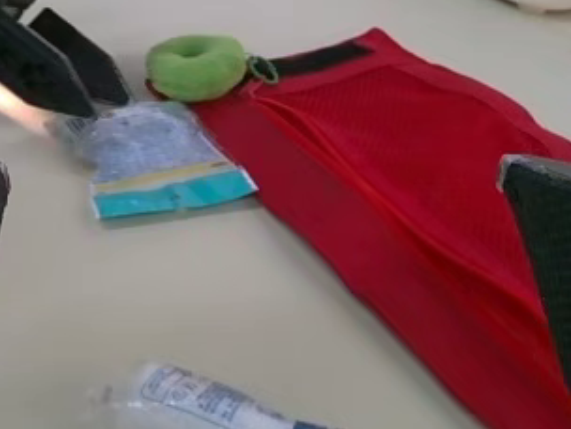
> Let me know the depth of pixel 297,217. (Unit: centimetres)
Looks like 33.4 centimetres.
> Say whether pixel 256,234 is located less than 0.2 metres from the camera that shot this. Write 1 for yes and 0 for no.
0
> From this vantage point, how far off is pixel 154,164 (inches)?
Around 13.9 inches.
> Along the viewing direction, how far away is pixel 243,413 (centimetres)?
It's about 22.8 centimetres away.
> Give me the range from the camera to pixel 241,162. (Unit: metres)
0.362 metres from the camera.
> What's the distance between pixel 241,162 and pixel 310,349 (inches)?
About 4.6 inches apart.
